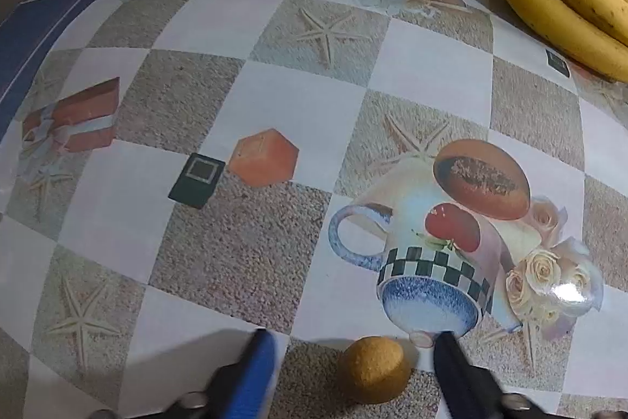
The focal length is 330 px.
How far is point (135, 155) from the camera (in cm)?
13.5
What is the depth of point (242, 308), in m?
0.126
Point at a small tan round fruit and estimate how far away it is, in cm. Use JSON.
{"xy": [373, 366], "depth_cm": 10.5}
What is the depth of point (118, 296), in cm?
12.1
